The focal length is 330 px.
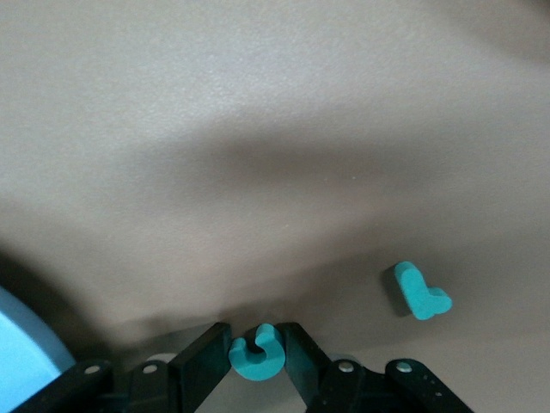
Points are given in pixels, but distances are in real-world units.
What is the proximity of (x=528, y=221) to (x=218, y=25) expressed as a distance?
0.148 meters

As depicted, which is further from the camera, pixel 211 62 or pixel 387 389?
pixel 211 62

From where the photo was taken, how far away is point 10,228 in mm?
139

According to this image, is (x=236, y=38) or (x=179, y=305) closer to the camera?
(x=236, y=38)

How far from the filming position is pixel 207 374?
12.3 centimetres

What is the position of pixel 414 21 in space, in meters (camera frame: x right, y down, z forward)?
(0.050, -0.069, 0.121)

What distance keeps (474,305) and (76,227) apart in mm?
177

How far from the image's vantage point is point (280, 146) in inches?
5.20

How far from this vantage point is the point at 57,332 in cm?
15.0

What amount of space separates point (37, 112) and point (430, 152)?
0.156m

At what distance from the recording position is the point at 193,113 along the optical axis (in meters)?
0.129

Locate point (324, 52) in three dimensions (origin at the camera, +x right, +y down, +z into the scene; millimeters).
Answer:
(17, -59, 124)

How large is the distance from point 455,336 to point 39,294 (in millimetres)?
188

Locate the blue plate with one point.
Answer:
(21, 348)

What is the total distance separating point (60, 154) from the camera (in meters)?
0.132

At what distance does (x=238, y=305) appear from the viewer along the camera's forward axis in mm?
148

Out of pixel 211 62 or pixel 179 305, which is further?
pixel 179 305

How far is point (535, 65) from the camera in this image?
0.125m
